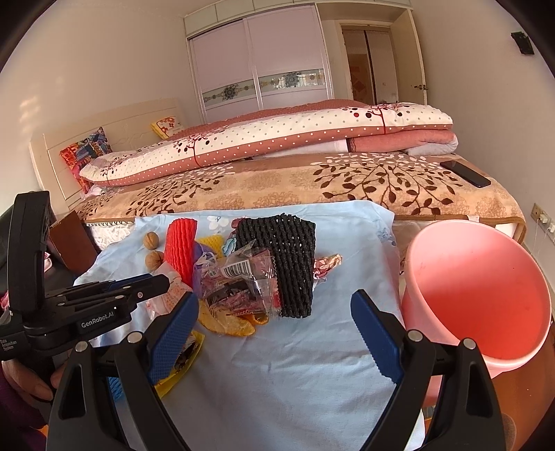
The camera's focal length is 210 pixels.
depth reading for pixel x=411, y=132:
472 mm.
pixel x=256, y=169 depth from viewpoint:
567 mm.
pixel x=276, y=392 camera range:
140 mm.
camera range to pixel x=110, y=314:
108 mm.
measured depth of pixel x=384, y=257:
242 mm.
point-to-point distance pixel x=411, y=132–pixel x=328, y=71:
2106 mm.
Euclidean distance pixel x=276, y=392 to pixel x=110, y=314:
140 mm.
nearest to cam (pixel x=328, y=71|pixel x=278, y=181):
Pixel x=278, y=181.
